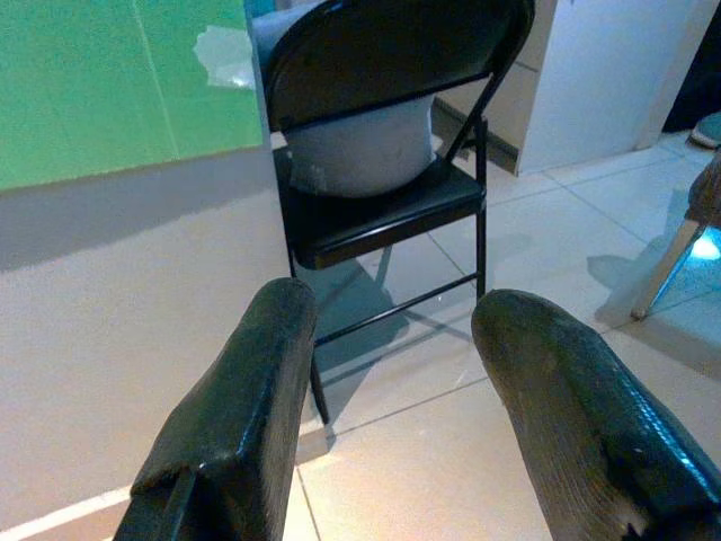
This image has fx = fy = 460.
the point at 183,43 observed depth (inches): 14.0
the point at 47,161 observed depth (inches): 14.3
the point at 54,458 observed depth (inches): 23.7
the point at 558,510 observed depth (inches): 2.7
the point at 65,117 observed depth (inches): 13.8
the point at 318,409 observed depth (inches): 34.4
